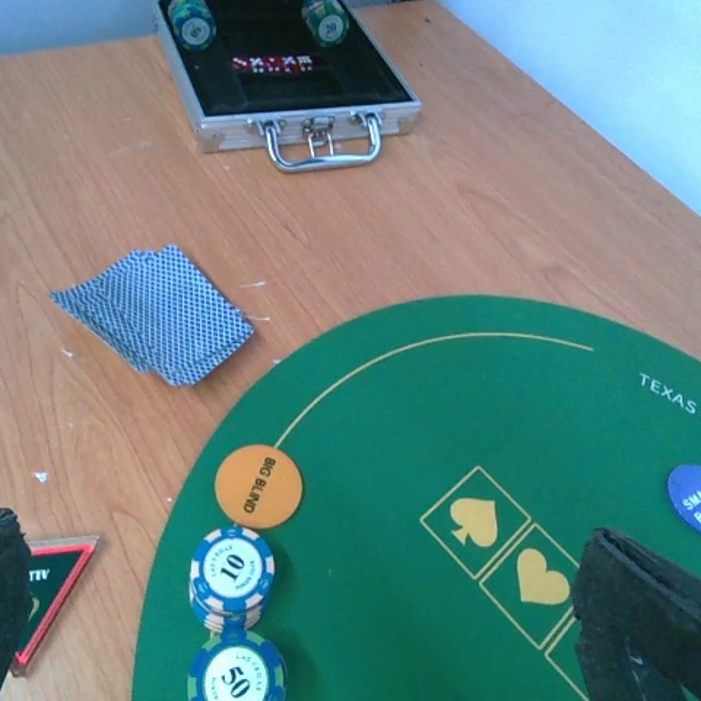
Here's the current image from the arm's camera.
Which way should the wrist shift in the image, left or right, to go from hovering above the red-edged triangle located at (57, 561) to hovering above the case handle located at (272, 130)?
Answer:
right
If the wrist rolled 180 degrees so the camera is upside down, would the case handle located at (272, 130) show up to the left or right of the red-edged triangle located at (57, 561)?
Answer:
left
Ranked by vertical place in the image, with rank 1 nearest the top edge, which of the red-edged triangle located at (57, 561) or the case handle located at (272, 130) has the higher-numbered rank?
Answer:
the red-edged triangle
Suppose a laser rangefinder on the camera measures both. Which reflection returns later, the case handle located at (272, 130) or the red-edged triangle located at (57, 561)?
Answer:
the case handle
